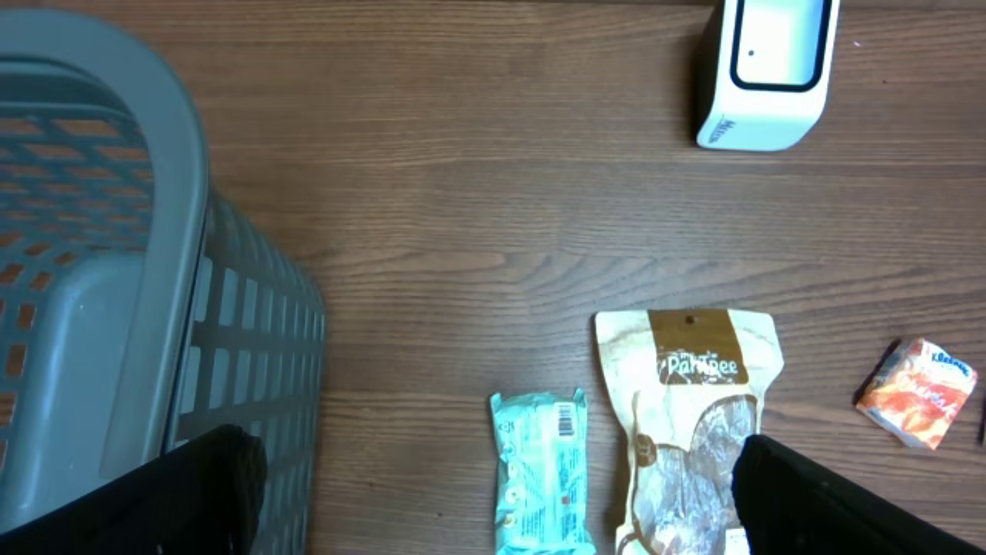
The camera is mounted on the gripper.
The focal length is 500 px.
**Question:** What's the planar correction from the current tool axis to the grey basket at (162, 313)?
**Answer:** Adjust 87 mm to the left and 7 mm up.

**Question:** How far left or right of the fingertips is the tan pouch at (694, 361)?
**Answer:** For the tan pouch at (694, 361): 155 mm to the right.

**Question:** To grab the teal packet at (539, 421), do I steer left or right?
**Answer:** I'd say right.

**Question:** Can you tell how far the teal packet at (539, 421) is from the camera?
**Answer:** The depth is 395 mm.

**Question:** Along the approach direction, how far is the grey basket at (162, 313) past the fingertips?
**Answer:** Still 43 mm.

**Question:** How far is the tan pouch at (694, 361) beyond where the jaws currently end, along the gripper axis?
**Answer:** Roughly 252 mm ahead of the tips.

